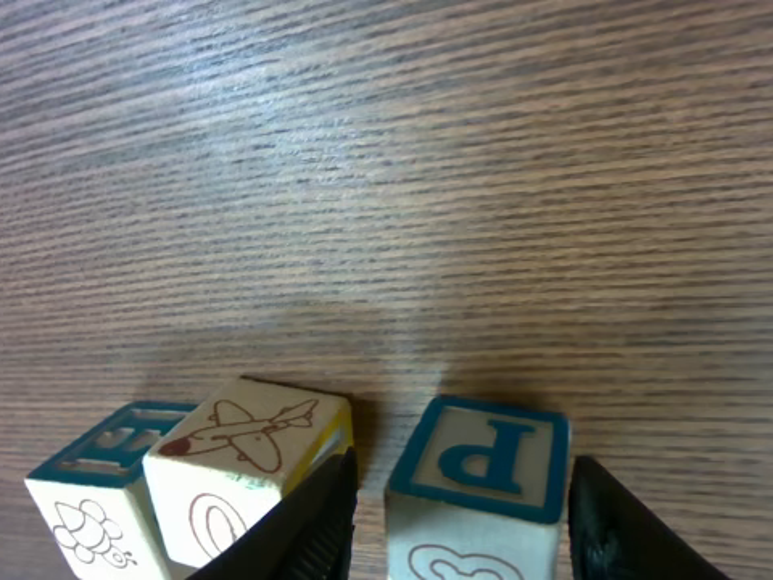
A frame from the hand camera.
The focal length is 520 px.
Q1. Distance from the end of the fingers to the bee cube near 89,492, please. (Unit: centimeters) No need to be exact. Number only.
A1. 8

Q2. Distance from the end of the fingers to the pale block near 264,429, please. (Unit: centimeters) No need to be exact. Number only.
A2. 4

